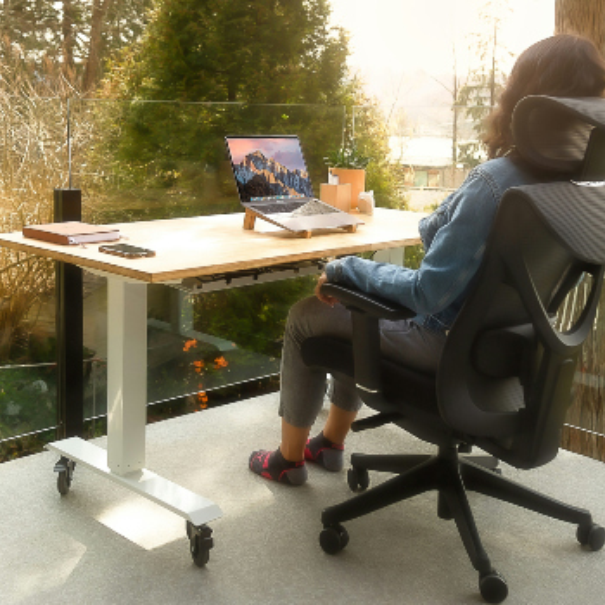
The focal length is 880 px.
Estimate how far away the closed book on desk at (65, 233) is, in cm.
249.2
